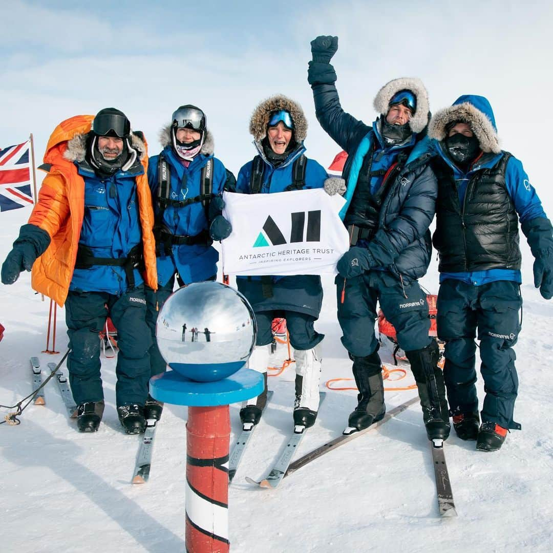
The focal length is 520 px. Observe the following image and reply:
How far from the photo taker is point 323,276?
15.9 meters

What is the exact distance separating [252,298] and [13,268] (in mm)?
1873

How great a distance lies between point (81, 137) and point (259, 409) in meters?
2.72

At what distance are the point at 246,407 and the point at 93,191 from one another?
2232 millimetres

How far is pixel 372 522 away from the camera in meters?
2.89

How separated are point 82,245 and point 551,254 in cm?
370

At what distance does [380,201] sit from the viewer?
415cm

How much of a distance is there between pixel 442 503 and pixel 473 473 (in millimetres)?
567

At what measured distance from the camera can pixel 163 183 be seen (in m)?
4.56

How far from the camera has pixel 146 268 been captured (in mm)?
4449

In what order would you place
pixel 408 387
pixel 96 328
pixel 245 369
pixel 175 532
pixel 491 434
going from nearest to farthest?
1. pixel 245 369
2. pixel 175 532
3. pixel 491 434
4. pixel 96 328
5. pixel 408 387

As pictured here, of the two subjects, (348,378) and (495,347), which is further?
(348,378)

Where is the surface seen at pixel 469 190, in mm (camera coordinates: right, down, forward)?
(1467, -657, 3922)

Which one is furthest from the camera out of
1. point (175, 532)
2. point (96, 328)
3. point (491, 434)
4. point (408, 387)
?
point (408, 387)

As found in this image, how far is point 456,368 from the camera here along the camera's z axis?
4133 mm

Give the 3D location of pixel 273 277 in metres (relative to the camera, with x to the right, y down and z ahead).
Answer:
(-0.02, 0.01, 4.55)

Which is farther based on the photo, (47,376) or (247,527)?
(47,376)

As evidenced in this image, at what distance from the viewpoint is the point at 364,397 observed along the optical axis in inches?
172

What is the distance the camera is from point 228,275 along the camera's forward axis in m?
4.61

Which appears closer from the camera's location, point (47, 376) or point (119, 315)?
point (119, 315)

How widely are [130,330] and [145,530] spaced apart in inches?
75.8

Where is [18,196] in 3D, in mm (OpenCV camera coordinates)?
(-5776, -1784, 11547)

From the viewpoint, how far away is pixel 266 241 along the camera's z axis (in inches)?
175
